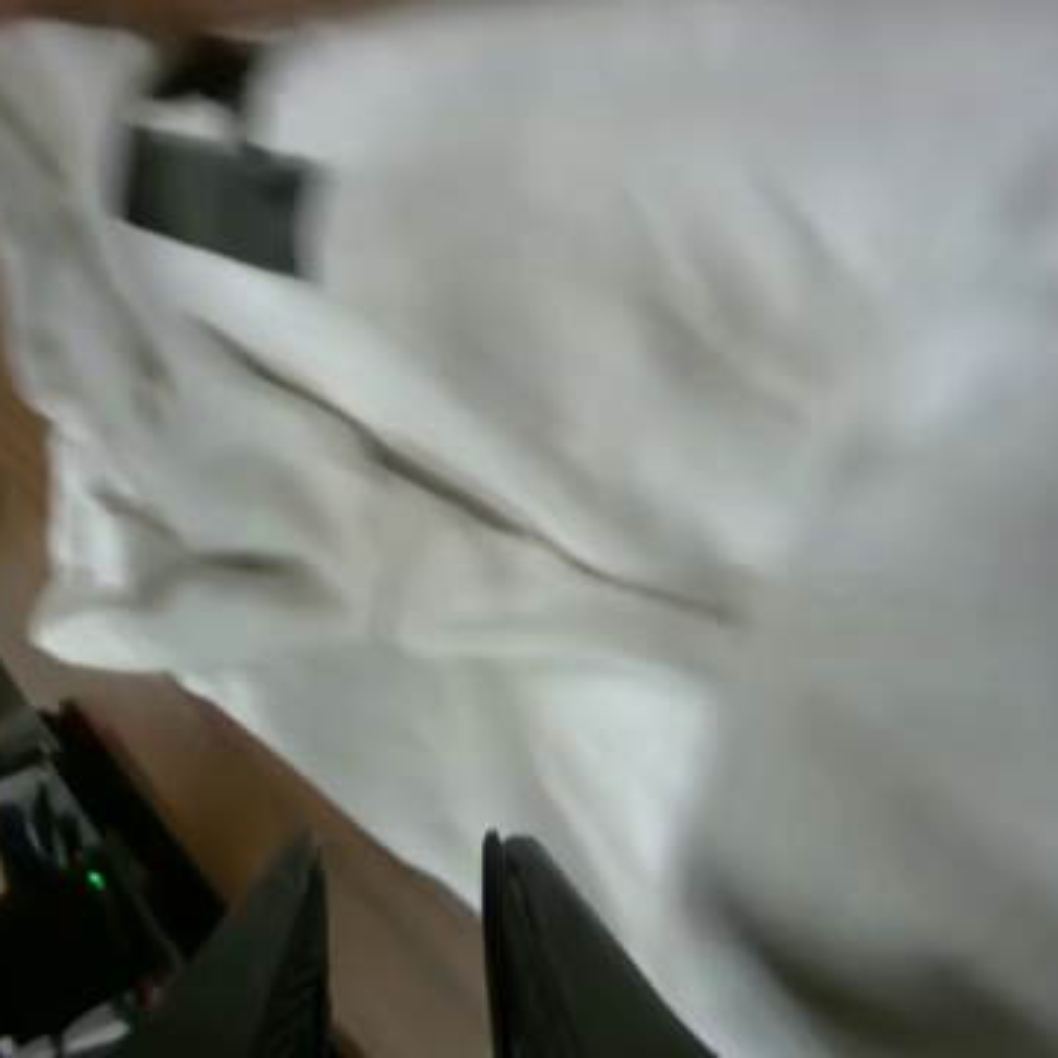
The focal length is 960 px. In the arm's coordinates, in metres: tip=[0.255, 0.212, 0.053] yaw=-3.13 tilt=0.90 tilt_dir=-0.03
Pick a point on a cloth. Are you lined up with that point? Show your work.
Cloth: at (739, 524)
Going straight down, the gripper lands at: (822, 653)
Offset right in the picture ≈ -0.009 m
Offset up in the picture ≈ 0.020 m
Picture right, in the arm's axes = (cos(yaw), sin(yaw)) = (cos(-3.13), sin(-3.13)) = (-1.000, -0.012)
Picture up, in the arm's axes = (-sin(yaw), cos(yaw)) = (0.012, -1.000)
Move = offset right * picture right + offset up * picture up = -0.009 * (-1.000, -0.012) + 0.020 * (0.012, -1.000) = (0.009, -0.020) m
New position = tip + move = (0.255, 0.212) + (0.009, -0.020) = (0.264, 0.192) m
Distance to move = sqrt(0.009^2 + (-0.020)^2) = 0.022 m
Lined up (within 0.02 m)? 0.022 >= 0.02, so no
